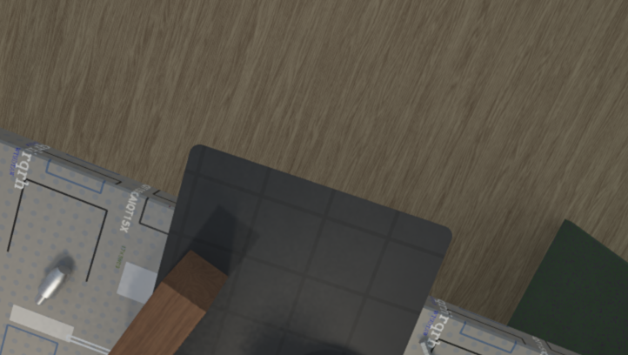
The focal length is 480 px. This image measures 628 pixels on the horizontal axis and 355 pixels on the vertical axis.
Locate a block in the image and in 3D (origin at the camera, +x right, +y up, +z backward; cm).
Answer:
[161,322], at (-11.7, -11.2, -37.6)

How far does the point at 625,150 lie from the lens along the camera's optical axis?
1191 mm

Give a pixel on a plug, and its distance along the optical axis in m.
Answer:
(52, 284), 0.433 m

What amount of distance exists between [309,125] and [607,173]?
772 mm

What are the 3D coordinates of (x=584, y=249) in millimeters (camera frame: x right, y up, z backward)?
(633, -168, -1106)

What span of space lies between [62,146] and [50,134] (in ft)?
0.138

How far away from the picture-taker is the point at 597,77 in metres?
1.159

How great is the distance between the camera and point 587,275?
41.69 inches

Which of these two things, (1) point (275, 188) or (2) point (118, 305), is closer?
(1) point (275, 188)

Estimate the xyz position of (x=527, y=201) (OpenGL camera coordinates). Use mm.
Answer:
(557, -62, -1242)

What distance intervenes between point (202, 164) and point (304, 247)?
113mm

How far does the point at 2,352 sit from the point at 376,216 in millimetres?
381

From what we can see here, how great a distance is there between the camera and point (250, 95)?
49.03 inches

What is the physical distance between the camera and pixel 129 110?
128.3 cm

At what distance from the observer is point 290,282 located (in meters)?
0.430

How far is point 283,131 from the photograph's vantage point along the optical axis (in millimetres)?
1259

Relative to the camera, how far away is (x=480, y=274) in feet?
4.256
